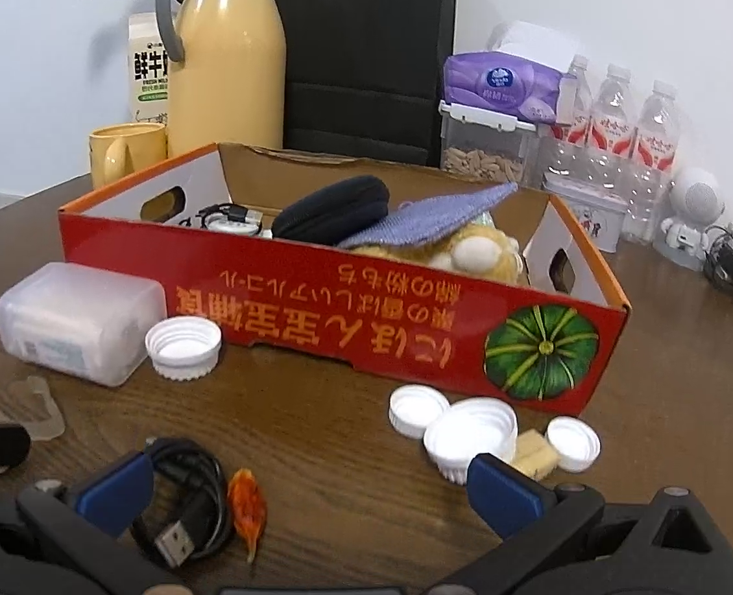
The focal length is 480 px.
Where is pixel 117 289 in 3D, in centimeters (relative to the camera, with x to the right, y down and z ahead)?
(-13.3, -0.6, 23.5)

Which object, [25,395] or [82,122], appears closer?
[25,395]

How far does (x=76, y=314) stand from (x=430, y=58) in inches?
18.62

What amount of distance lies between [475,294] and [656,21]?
58.0 centimetres

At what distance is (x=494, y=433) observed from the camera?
0.637 ft

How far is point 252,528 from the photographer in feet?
0.515

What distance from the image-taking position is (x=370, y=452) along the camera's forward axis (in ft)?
0.690

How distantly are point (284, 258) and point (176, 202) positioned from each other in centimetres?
21.0

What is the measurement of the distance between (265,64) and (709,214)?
1.902 ft

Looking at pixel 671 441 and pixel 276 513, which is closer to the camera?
pixel 276 513

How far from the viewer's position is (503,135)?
502 mm

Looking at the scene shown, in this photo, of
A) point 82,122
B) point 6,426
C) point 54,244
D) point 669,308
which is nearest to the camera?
point 6,426

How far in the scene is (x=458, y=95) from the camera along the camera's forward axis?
51.3 cm

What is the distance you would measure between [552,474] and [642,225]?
506 millimetres

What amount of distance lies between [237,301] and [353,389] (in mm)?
78

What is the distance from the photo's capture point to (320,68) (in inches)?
22.43

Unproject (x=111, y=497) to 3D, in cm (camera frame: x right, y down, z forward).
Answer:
(-5.8, 4.6, 9.3)

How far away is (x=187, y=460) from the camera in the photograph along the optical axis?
17.1cm

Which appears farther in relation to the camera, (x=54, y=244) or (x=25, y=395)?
(x=54, y=244)

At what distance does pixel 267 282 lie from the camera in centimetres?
24.2

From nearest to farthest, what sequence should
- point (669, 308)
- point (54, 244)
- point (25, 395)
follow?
point (25, 395) → point (54, 244) → point (669, 308)

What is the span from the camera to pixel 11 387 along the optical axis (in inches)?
8.21

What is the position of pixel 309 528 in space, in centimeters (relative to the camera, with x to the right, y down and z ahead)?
(-2.1, 8.9, 17.0)
